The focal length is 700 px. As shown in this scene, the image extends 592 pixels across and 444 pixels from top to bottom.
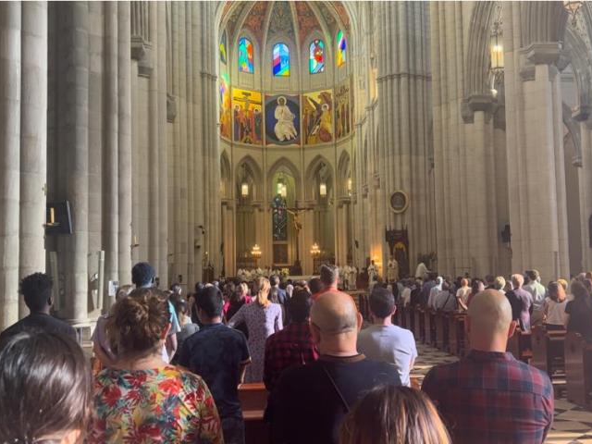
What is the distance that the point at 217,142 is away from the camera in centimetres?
3310

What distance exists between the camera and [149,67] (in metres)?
18.0

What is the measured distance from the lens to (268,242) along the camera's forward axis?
5157 cm

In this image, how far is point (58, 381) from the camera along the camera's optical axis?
1766 millimetres

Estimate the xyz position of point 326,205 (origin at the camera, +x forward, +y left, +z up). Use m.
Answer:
(51.92, -2.25, 1.21)

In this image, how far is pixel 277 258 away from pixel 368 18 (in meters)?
19.8

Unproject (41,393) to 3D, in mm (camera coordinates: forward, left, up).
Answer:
(1748, 625, -422)

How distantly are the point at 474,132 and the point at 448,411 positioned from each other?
2098 cm

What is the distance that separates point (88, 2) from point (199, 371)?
31.8ft

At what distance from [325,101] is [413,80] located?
20.1 metres

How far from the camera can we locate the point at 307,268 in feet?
168

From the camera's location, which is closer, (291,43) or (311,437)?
(311,437)

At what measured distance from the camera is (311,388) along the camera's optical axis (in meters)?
2.95

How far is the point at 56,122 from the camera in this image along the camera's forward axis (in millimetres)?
11373

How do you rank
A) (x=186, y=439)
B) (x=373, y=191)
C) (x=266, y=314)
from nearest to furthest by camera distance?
(x=186, y=439), (x=266, y=314), (x=373, y=191)

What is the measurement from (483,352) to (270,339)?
2299mm

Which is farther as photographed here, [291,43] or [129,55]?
[291,43]

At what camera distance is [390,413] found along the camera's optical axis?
1643mm

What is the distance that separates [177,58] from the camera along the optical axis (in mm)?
25697

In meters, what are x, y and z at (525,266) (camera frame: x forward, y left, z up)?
(17.21, -5.75, -1.12)

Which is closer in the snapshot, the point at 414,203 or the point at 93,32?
the point at 93,32

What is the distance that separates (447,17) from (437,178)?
5602 millimetres

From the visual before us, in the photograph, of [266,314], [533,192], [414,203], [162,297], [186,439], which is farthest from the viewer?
[414,203]
